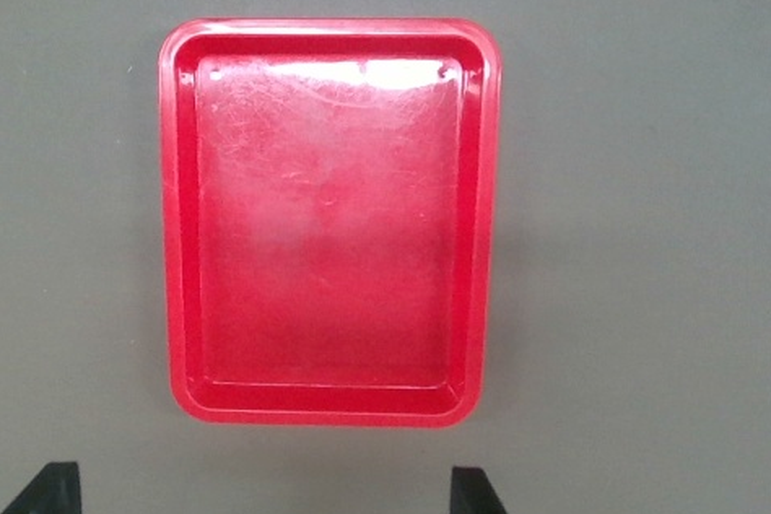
<question>How far laterally do the gripper fingers have to travel to be aligned with the red tray near (329, 147)?</question>
<answer>Right 0.028 m.</answer>
<question>What's the along-axis gap between the gripper tips and the red tray near (329, 147)?</question>
<answer>0.374 m.</answer>
<question>In the tool frame, what's the up-or-down component of the offset to the red tray near (329, 147) from the tool axis?</question>
<answer>Up 0.104 m.</answer>
